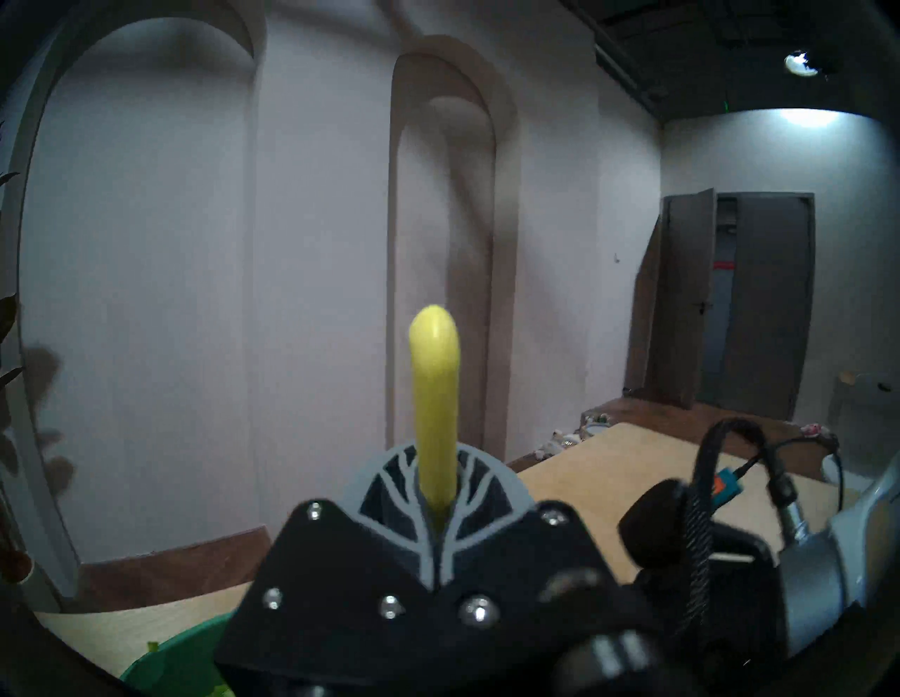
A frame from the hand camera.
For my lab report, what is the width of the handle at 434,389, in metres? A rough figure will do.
Around 0.01 m across.
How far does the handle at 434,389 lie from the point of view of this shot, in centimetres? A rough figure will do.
Maybe 8 cm.
